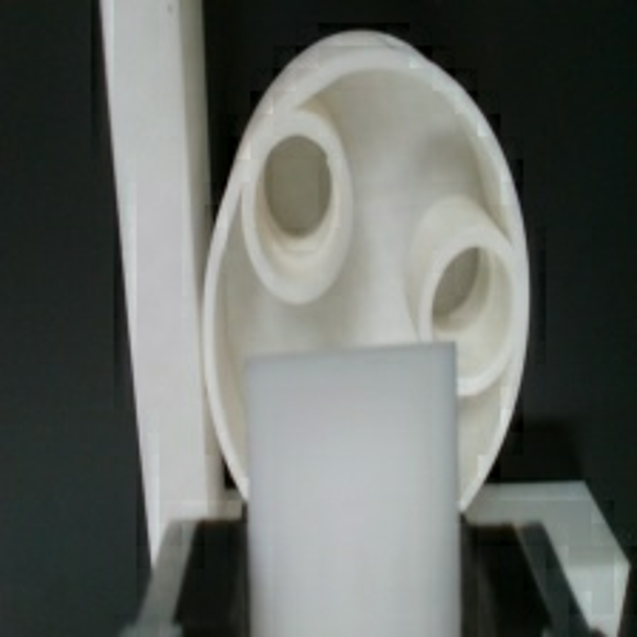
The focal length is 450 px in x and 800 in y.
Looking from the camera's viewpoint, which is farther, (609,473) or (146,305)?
(609,473)

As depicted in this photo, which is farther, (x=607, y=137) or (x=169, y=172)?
(x=607, y=137)

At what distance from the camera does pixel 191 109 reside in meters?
0.13

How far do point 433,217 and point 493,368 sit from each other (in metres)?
0.03

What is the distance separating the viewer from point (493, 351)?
14.9cm

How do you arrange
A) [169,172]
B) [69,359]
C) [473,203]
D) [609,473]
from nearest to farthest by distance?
[169,172], [473,203], [69,359], [609,473]

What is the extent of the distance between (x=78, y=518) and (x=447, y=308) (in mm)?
155

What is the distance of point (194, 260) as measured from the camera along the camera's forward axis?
13.3cm

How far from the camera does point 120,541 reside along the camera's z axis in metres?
0.19

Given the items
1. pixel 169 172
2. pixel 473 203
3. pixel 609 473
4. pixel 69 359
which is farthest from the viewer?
pixel 609 473

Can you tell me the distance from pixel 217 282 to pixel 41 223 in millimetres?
72

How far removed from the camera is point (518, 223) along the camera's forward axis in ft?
0.45

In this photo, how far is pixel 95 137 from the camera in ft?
0.50

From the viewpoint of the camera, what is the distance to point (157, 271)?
0.13 m

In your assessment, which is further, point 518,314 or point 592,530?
point 592,530

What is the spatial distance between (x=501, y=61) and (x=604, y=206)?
5.1 centimetres

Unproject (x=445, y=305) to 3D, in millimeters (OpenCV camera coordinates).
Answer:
(45, -2, 166)

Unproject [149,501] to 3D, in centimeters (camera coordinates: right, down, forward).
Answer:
(-5.8, 3.5, 14.9)

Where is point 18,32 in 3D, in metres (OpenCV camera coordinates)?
(-0.098, -0.051, 0.144)

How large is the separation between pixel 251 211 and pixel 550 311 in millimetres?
116

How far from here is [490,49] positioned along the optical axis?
0.495ft

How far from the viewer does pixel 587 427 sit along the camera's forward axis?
0.18 metres

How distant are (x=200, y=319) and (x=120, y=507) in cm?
7.8
